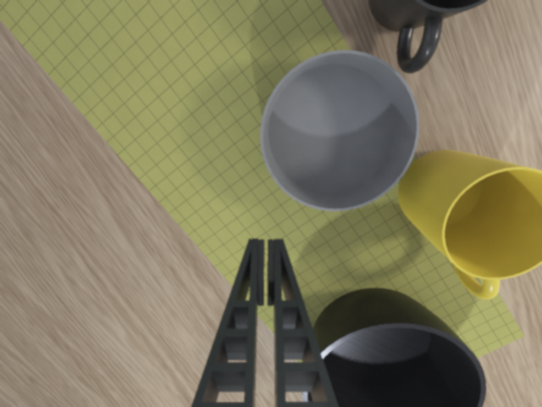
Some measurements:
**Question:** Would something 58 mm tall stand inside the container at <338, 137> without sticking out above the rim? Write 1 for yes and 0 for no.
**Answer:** 0

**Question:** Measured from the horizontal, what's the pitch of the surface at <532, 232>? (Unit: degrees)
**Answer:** 90 deg

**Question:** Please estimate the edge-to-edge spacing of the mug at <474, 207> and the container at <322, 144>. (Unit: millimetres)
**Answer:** 19 mm

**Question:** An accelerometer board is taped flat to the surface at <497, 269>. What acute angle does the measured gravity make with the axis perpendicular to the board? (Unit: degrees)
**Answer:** 90 deg

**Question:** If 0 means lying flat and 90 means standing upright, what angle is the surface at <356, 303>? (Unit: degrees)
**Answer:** 78 deg

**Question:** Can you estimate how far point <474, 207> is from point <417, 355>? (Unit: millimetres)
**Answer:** 175 mm

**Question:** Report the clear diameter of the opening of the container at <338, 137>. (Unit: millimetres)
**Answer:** 112 mm

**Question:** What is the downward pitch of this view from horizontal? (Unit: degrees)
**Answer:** 72 deg

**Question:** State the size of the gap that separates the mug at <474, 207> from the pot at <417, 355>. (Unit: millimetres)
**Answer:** 36 mm

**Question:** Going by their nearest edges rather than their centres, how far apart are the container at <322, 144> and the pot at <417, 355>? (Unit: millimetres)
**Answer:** 95 mm

